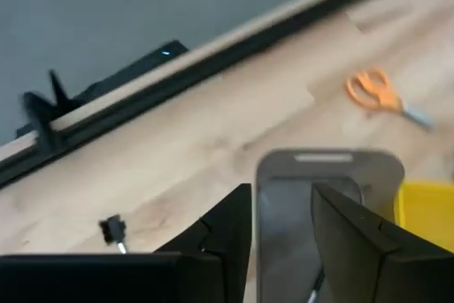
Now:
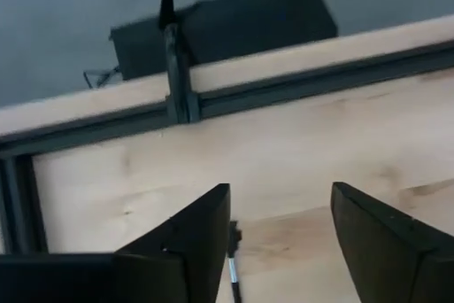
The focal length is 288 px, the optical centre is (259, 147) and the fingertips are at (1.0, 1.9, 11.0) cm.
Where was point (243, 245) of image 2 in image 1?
[129, 231]
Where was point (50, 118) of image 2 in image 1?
out of view
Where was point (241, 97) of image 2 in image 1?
[92, 124]
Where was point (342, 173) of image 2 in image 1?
[187, 153]
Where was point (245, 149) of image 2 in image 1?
[111, 161]
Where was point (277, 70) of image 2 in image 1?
[114, 100]
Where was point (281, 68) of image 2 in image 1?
[118, 98]
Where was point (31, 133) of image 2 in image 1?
out of view
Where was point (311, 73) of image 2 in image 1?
[142, 93]
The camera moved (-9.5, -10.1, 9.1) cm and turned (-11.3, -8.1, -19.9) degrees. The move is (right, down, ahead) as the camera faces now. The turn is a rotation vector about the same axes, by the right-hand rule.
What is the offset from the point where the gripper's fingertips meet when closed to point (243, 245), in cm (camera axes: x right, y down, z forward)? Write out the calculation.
Match in image 1: (129, 231)
Lens distortion: small
Corrected for the turn = (129, 231) rotated by (11.3, 8.1, 19.9) degrees = (167, 132)
Parallax in y = 132 − 245 = -113 px
Pixels from centre = 132 − 147 = -15 px
Depth = (focal length × move down − pixels from centre × move ahead) ÷ parallax = (288 × (-10.1) − (-15) × 9.1) ÷ (-113) = (-2908.8 − (-136.5)) ÷ (-113) = -2772.3 ÷ (-113) = 24.5 cm
Right of the camera = (x − centre x) × depth ÷ focal length = (243 − 259) × 24.5 ÷ 288 = -1.4 cm
Down from the camera = (y − centre y) × depth ÷ focal length = (245 − 147) × 24.5 ÷ 288 = 8.3 cm
Offset = (right, down, depth) − fingertips = (-1.4, 8.3, 24.5) − (1.0, 1.9, 11.0) = (-2.4, 6.4, 13.5) cm
If I closed now, would that point be between the fingertips? no
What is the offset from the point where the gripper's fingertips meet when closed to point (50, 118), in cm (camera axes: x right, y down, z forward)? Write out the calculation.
Match in image 1: out of view, so can't triangulate
Estimated depth ≈ 23.9 cm
Right of the camera ≈ -17.6 cm
Down from the camera ≈ -2.4 cm
Offset = (right, down, depth) − fingertips = (-17.6, -2.4, 23.9) − (1.0, 1.9, 11.0) = (-18.6, -4.3, 12.9) cm
If I closed now, would that point be between the fingertips? no
